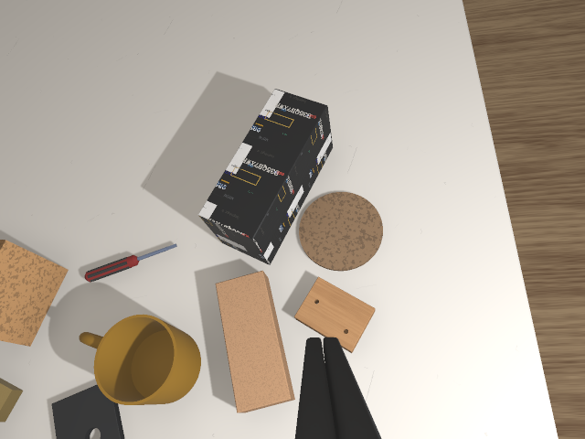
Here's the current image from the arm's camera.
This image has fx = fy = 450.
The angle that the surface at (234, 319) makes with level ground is 0°.
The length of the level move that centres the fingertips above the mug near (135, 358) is 17.9 cm.
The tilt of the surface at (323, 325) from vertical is 90°.
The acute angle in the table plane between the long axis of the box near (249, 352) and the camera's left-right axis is 77°.
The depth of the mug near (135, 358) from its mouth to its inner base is 5.9 cm.
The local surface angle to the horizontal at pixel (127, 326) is 88°.
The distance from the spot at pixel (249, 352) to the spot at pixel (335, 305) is 9.0 cm.
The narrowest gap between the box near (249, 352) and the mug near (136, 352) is 3.2 cm.
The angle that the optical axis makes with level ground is 65°.
